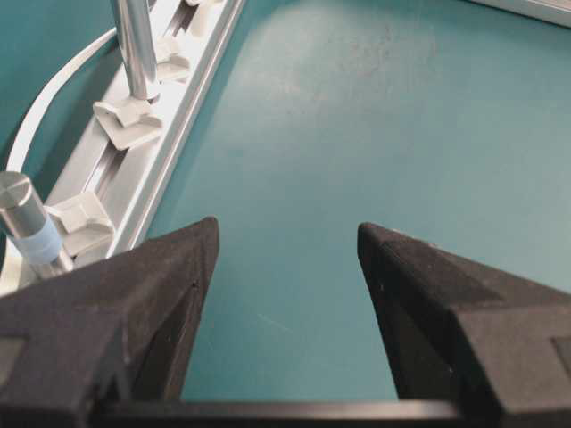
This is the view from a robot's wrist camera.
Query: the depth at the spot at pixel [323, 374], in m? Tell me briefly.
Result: The estimated depth of the spot at pixel [323, 374] from the camera is 0.209 m.
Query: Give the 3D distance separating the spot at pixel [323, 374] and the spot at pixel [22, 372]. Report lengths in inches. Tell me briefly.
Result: From the spot at pixel [323, 374] to the spot at pixel [22, 372] it is 5.6 in.
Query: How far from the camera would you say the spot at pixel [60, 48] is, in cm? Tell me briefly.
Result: Measured from the camera, the spot at pixel [60, 48] is 27.2 cm away.
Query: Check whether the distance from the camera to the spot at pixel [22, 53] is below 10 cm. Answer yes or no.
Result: no
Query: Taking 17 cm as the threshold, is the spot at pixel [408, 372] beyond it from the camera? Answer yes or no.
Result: no
